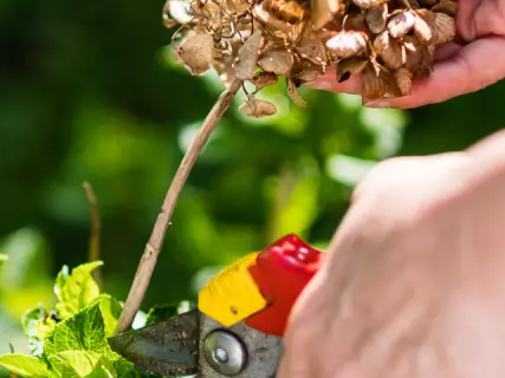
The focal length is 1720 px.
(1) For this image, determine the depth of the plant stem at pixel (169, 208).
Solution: 542mm
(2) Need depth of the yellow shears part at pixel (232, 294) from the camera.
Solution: 544mm
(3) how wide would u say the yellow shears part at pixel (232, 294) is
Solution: 18mm
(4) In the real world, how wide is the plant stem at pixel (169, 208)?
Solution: 4mm
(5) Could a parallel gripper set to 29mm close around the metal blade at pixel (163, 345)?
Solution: yes
